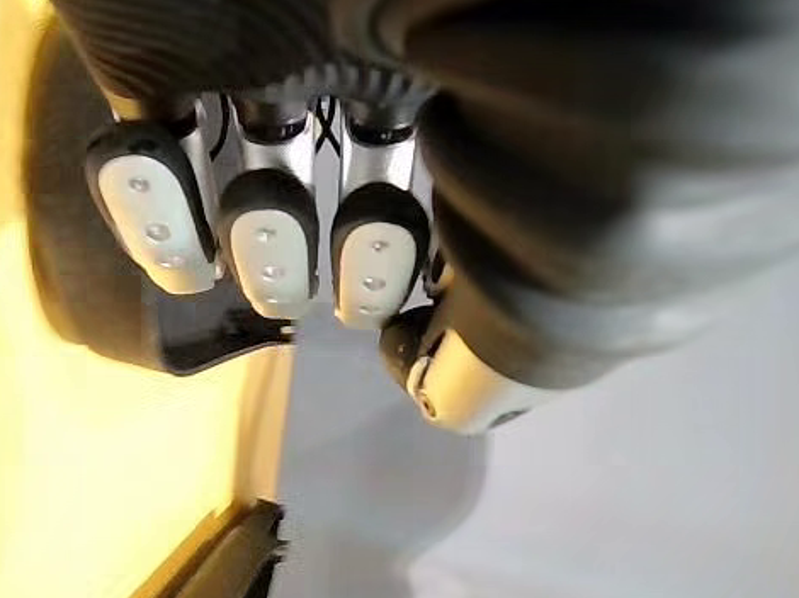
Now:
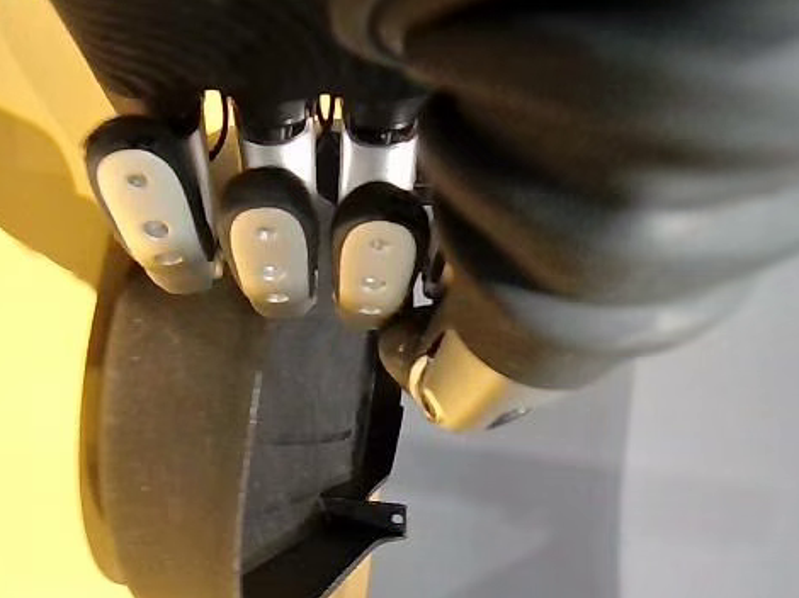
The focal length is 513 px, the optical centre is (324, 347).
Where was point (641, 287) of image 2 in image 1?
on the gripper
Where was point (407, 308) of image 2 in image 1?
on the gripper
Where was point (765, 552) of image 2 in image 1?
[602, 385]
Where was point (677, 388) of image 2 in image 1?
hidden
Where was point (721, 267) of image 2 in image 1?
on the gripper
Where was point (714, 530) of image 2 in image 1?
hidden
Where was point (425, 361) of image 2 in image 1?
on the gripper
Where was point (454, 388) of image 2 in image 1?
on the gripper
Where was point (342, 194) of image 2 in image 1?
on the gripper
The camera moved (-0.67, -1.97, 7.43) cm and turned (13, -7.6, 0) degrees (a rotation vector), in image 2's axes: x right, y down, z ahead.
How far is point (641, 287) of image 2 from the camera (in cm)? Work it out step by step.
In image 1: it moves with the camera, so can't triangulate
Depth ≈ 5.3 cm
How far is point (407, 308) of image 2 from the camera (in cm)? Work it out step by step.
In image 1: it moves with the camera, so can't triangulate
Depth ≈ 10.3 cm
